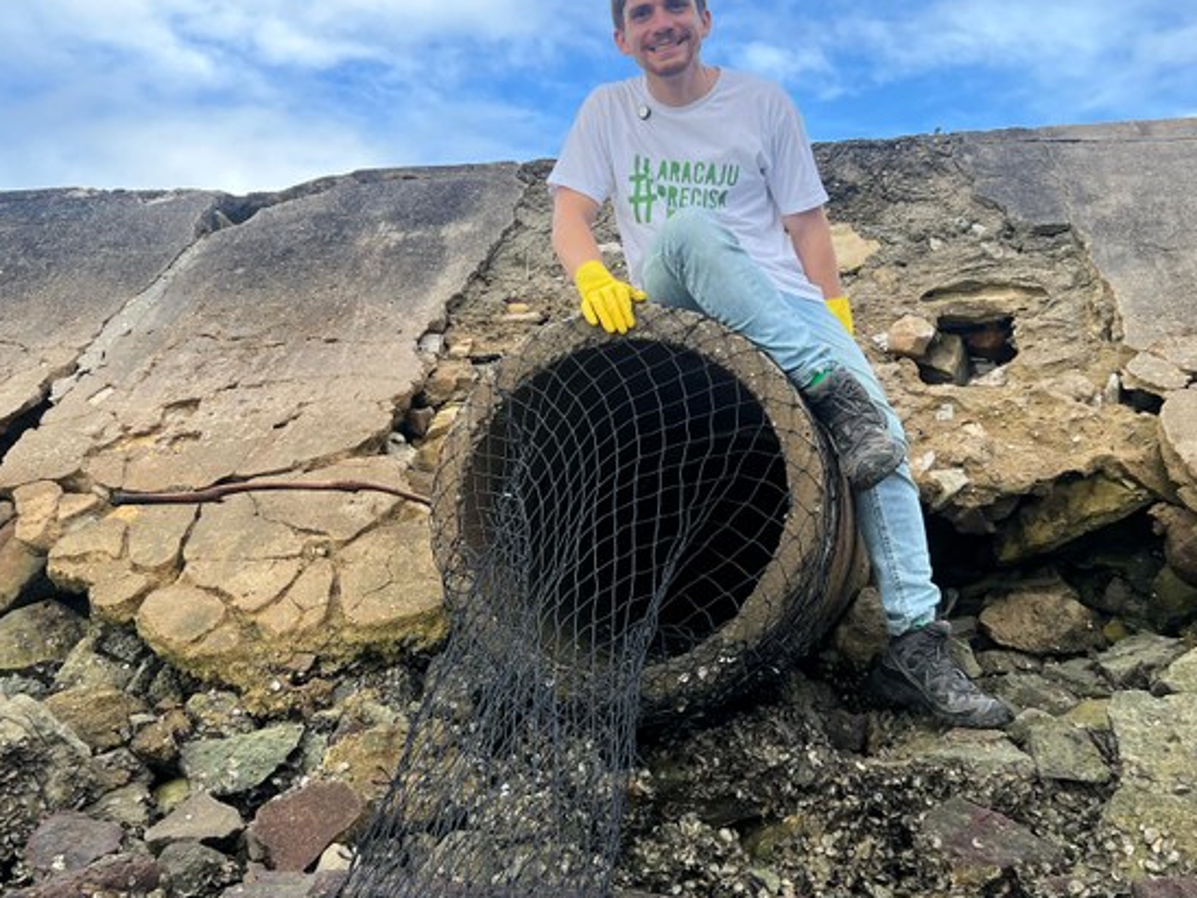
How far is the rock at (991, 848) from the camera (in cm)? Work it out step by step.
Opposite edges: (932, 808), (1047, 871)
Real size ≈ 23.9 cm
Size in the image = √((1047 − 932)² + (871 − 808)²) = 131 px
Focal length ≈ 1130 px
Depth = focal length × real size / size in the image = 1130 × 23.9 / 131 = 206.2 cm
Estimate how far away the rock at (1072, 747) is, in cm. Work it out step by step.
Opposite edges: (1023, 723), (1110, 780)
Real size ≈ 21.9 cm
Size in the image = √((1110 − 1023)² + (780 − 723)²) = 104 px
Depth = focal length × real size / size in the image = 1130 × 21.9 / 104 = 238.0 cm
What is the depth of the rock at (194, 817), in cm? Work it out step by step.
Opposite edges: (146, 830), (244, 826)
Real size ≈ 20.2 cm
Size in the image = √((244 − 146)² + (830 − 826)²) = 98 px
Depth = focal length × real size / size in the image = 1130 × 20.2 / 98 = 232.9 cm
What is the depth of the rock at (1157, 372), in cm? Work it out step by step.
Opposite edges: (1123, 366), (1191, 382)
Real size ≈ 19.9 cm
Size in the image = √((1191 − 1123)² + (382 − 366)²) = 70 px
Depth = focal length × real size / size in the image = 1130 × 19.9 / 70 = 321.2 cm
